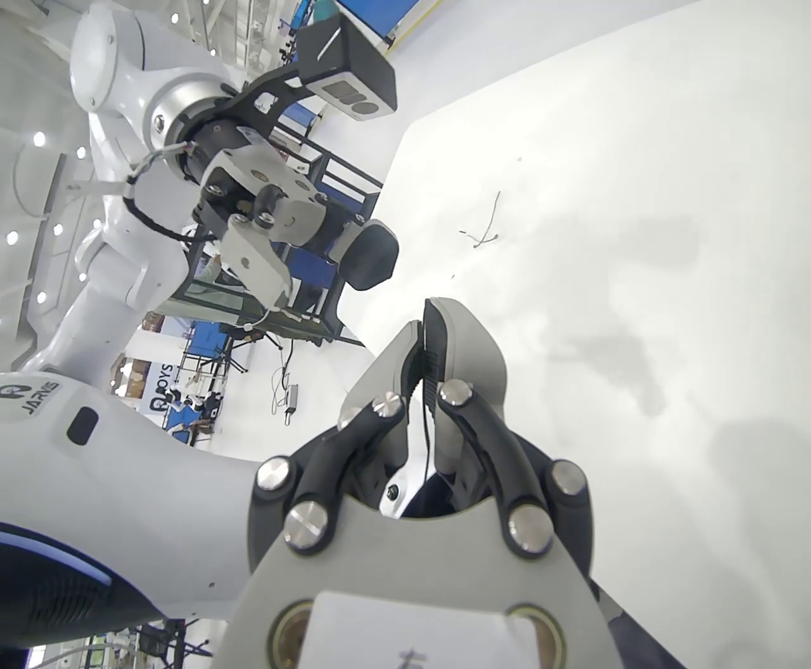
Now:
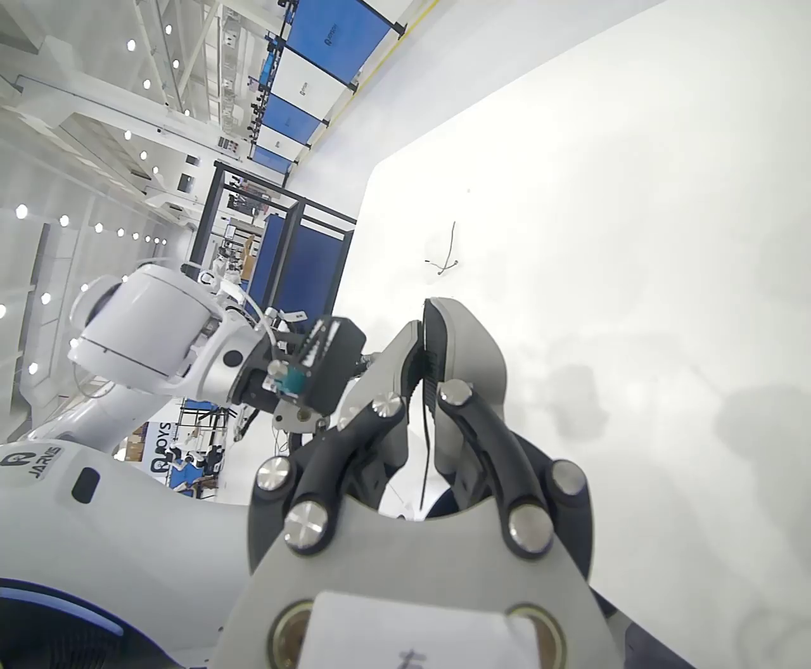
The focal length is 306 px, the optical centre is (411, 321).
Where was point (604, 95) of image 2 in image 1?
[699, 66]
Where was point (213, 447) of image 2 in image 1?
[212, 393]
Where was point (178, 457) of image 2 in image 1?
[177, 399]
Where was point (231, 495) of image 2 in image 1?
[226, 441]
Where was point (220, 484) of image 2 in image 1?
[215, 429]
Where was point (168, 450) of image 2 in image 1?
[168, 391]
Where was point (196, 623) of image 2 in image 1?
[188, 576]
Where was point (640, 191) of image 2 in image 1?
[732, 178]
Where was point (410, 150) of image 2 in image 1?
[455, 108]
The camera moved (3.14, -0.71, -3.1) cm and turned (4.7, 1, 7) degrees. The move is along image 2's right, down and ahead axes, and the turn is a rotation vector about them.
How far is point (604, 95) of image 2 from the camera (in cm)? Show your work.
Same point in image 1: (699, 66)
Lens distortion: too large to triangulate
Depth by eye: about 33.9 cm
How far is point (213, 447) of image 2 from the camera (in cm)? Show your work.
Same point in image 1: (212, 393)
Lens distortion: too large to triangulate
Depth by eye: about 395.5 cm
